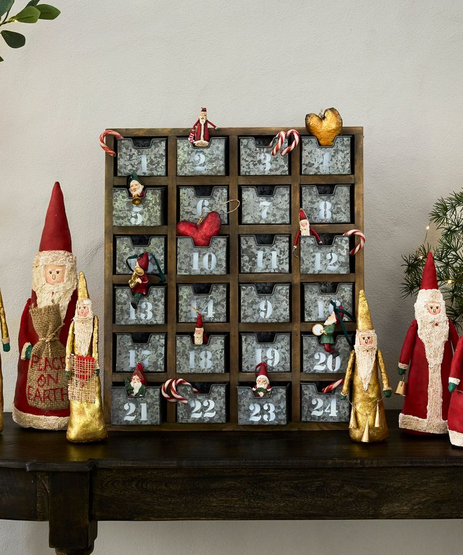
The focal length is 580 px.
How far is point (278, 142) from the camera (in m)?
1.292
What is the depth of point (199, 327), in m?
1.296
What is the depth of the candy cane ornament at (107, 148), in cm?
131.8
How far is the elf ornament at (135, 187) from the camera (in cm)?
130.2
